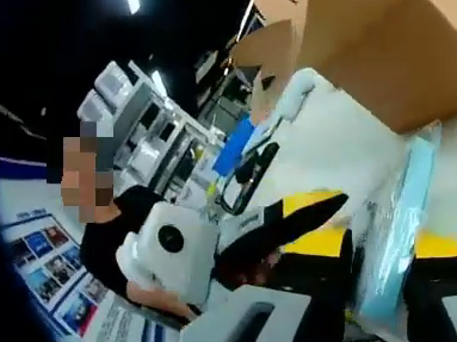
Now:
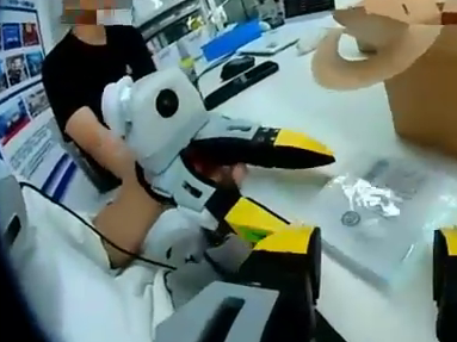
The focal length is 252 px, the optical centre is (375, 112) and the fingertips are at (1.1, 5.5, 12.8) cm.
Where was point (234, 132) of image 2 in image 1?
[246, 227]
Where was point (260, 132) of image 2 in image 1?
[267, 213]
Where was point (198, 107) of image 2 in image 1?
[203, 225]
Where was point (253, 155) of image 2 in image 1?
[276, 236]
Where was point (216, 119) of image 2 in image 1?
[226, 225]
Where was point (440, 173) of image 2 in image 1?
[452, 140]
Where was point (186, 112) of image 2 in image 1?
[194, 236]
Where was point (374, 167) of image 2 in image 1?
[387, 177]
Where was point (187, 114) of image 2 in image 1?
[196, 237]
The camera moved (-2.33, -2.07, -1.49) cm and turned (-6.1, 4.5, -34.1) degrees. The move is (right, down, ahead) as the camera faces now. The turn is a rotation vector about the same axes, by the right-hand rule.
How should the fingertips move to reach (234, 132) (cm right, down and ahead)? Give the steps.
Same point in image 1: (246, 227)
Lens distortion: too large to triangulate
Depth ~ 18.6 cm
Right of the camera ~ -11.8 cm
Down from the camera ~ 1.7 cm
From the fingertips = (right, down, depth) - fingertips = (-11.8, 1.7, 18.6) - (1.1, 5.5, 12.8) = (-12.9, -3.8, 5.8) cm
Is that point where the fingertips would close? no
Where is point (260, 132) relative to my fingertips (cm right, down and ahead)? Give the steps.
Same point in image 1: (267, 213)
Lens distortion: too large to triangulate
Depth ~ 18.8 cm
Right of the camera ~ -9.3 cm
Down from the camera ~ 1.7 cm
From the fingertips = (right, down, depth) - fingertips = (-9.3, 1.7, 18.8) - (1.1, 5.5, 12.8) = (-10.4, -3.8, 6.0) cm
Is that point where the fingertips would close? no
